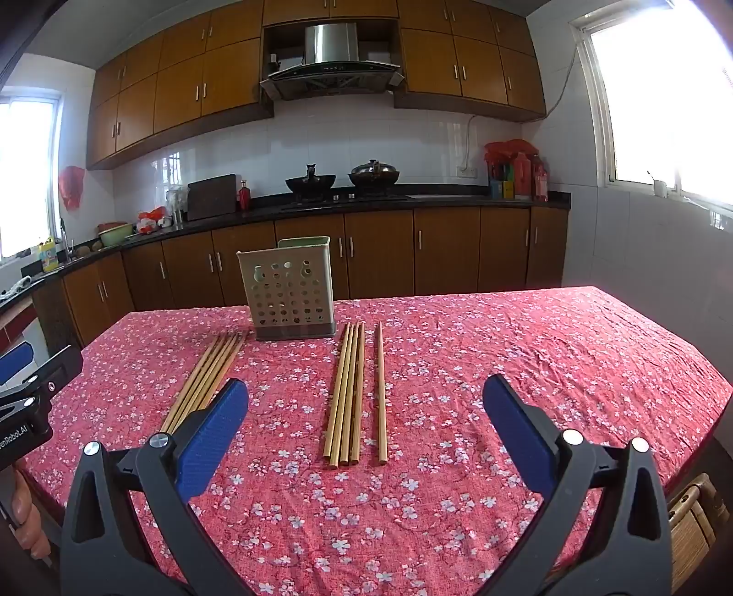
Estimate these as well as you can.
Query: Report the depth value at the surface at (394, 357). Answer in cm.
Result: 36.6 cm
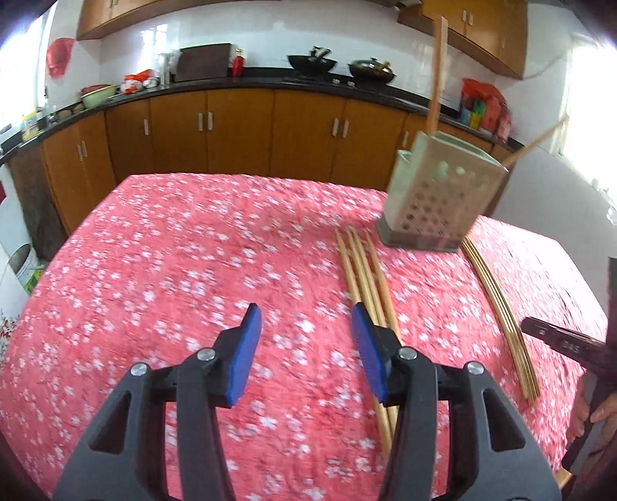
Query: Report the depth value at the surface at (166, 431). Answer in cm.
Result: 10.1 cm
